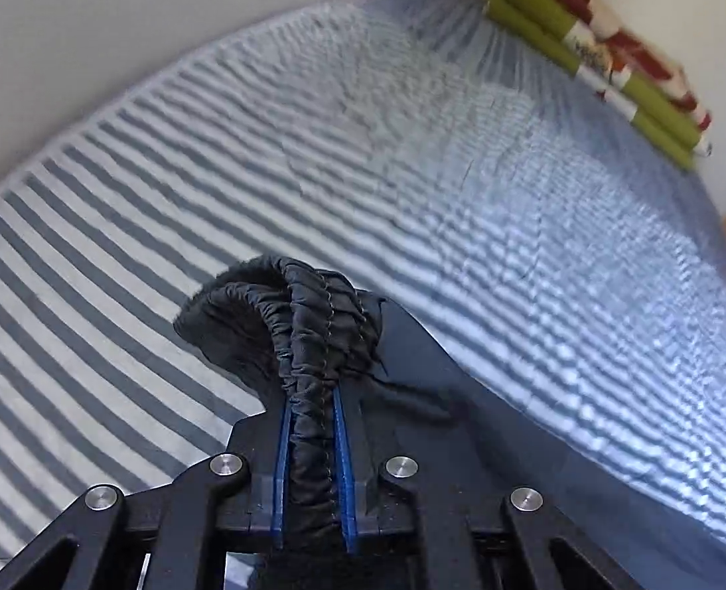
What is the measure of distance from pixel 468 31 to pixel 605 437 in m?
0.962

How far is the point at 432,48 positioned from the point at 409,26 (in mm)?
104

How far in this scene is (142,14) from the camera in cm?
26.4

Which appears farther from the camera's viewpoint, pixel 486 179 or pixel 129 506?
pixel 486 179

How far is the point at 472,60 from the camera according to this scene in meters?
0.703

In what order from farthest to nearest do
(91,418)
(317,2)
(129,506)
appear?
1. (317,2)
2. (91,418)
3. (129,506)

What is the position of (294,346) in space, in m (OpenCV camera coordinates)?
(-0.020, 0.015, 0.120)

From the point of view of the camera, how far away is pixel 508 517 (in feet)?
0.219

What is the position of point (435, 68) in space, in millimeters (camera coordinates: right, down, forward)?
(124, -354, 571)

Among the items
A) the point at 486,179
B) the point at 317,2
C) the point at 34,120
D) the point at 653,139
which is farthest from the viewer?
the point at 653,139

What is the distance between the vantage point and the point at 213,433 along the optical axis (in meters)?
0.203

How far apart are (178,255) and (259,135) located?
15.0 centimetres

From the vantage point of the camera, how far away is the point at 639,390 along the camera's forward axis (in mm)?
353

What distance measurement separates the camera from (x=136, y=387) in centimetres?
19.8

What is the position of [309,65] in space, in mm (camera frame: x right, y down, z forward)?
(-58, -276, 436)

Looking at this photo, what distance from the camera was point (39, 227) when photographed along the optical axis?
217 mm

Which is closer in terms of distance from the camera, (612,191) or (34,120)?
(34,120)

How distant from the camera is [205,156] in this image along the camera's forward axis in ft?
0.992

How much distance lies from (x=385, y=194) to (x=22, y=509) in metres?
0.353

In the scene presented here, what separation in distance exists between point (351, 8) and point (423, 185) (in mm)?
471

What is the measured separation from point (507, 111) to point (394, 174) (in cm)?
33.8

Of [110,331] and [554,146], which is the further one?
[554,146]

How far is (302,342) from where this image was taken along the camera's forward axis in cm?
12.0
